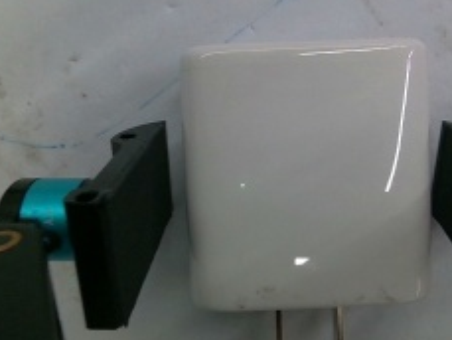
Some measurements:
[request] How much jaw opening does the glossy white plug-in charger at <306, 111> require? (in centimeters) Leave out the unit.
[reply] 4.4
[request] How far away from the viewer does the glossy white plug-in charger at <306, 111> sit? (in centimeters) Leave out the unit.
[reply] 7.7
